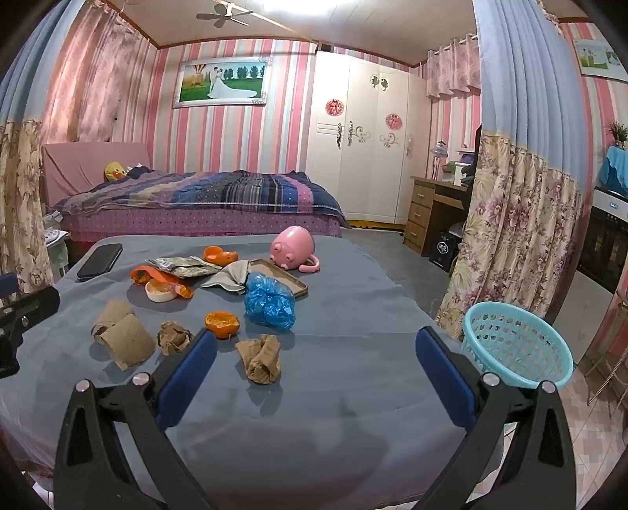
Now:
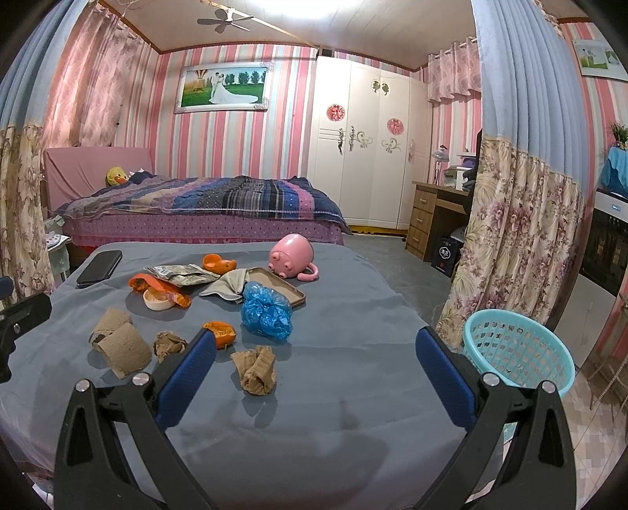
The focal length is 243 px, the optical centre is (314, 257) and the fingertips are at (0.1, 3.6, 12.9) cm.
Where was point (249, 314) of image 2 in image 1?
[252, 303]
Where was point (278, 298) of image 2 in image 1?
[281, 288]
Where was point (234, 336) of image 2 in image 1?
[238, 326]
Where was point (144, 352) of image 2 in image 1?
[147, 343]
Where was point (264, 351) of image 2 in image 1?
[270, 339]
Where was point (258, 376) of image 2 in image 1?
[263, 365]
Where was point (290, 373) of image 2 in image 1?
[294, 362]
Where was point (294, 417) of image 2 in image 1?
[298, 406]
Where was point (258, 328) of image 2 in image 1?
[261, 318]
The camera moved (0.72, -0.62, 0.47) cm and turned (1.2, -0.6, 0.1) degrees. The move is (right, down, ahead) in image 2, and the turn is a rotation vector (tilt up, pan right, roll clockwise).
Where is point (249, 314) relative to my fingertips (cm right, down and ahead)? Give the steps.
Same point in image 1: (252, 303)
Lens distortion: small
Without the rotation = (252, 303) rotated by (-1.2, 0.6, -0.1) degrees = (255, 308)
Parallax in x = 255 - 249 = 6 px, too small to triangulate
Depth by eye ≈ 29.6 cm
Right of the camera ≈ -8.4 cm
Down from the camera ≈ 7.3 cm
From the fingertips = (right, down, depth) - fingertips = (-8.4, 7.3, 29.6) - (0.1, 3.6, 12.9) = (-8.5, 3.7, 16.7) cm
Would closing now pinch that exact spot? no
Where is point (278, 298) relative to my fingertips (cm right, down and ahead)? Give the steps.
Same point in image 1: (281, 288)
Lens distortion: small
Without the rotation = (281, 288) rotated by (-1.2, 0.6, -0.1) degrees = (284, 293)
Parallax in x = 284 - 278 = 6 px, too small to triangulate
Depth by eye ≈ 32.2 cm
Right of the camera ≈ -4.9 cm
Down from the camera ≈ 5.6 cm
From the fingertips = (right, down, depth) - fingertips = (-4.9, 5.6, 32.2) - (0.1, 3.6, 12.9) = (-5.0, 2.0, 19.3) cm
Would closing now pinch that exact spot? no
